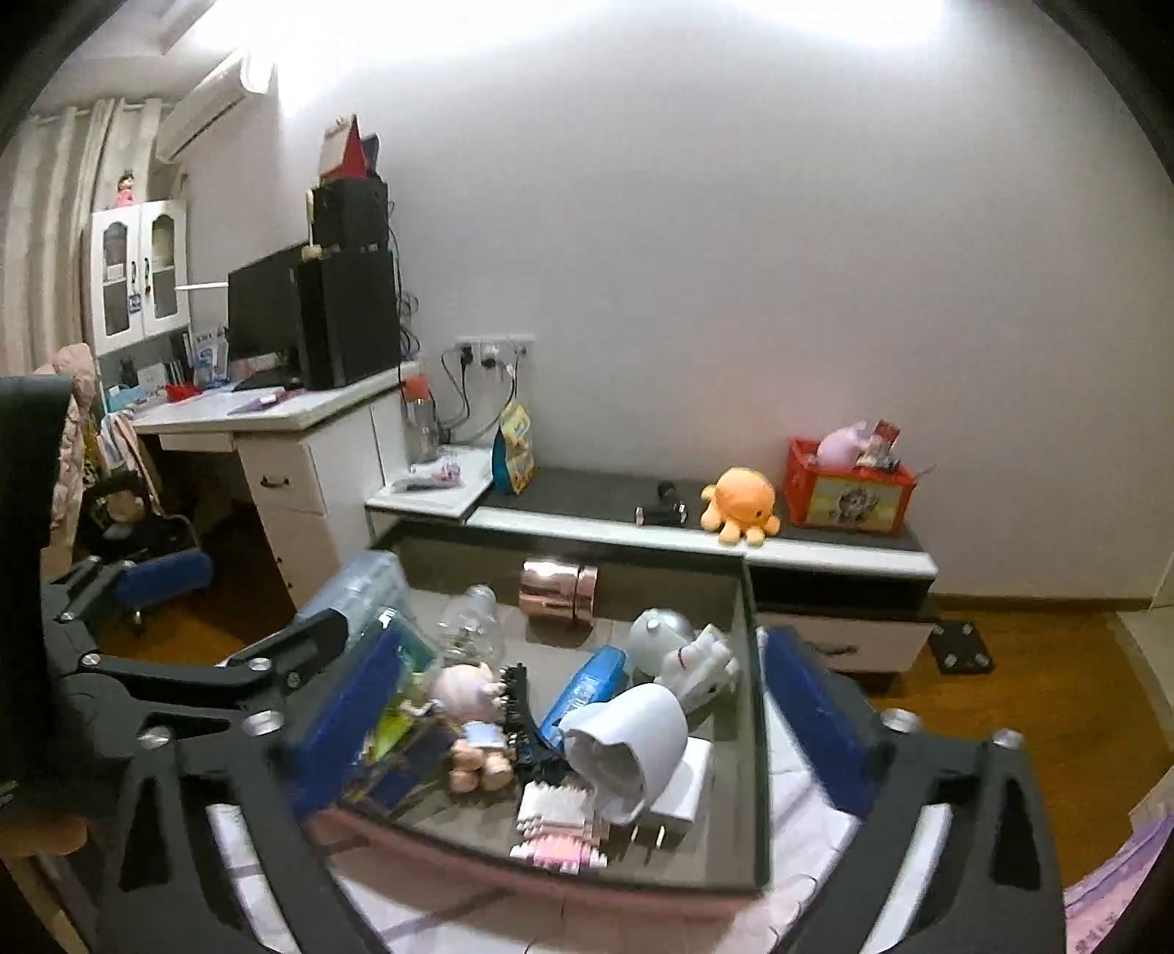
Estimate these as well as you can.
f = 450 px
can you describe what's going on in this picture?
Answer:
a robot's grippers are reaching toward an open bin full of small odds and ends in a home room. behind it there's a low cabinet along a plain wall, and a desk with a monitor and computer stands on the left. the floor on the right is wooden.
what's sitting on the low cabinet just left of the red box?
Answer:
it's an orange octopus plush toy.
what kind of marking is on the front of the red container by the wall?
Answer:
it has a cartoon character picture on a yellowish panel.
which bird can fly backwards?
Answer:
a hummingbird
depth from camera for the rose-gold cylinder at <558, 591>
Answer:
304 millimetres
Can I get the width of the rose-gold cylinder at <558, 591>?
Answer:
52 millimetres
